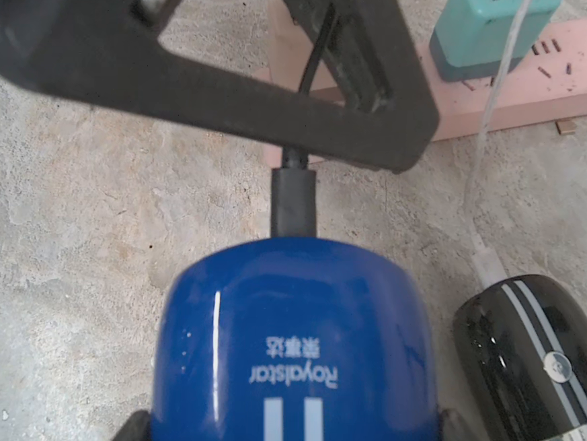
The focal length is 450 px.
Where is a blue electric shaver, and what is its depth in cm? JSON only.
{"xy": [294, 372], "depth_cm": 7.5}
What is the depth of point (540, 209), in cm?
23.5
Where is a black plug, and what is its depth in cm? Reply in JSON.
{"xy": [294, 198], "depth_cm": 9.6}
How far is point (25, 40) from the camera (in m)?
0.066
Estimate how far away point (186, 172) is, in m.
0.240
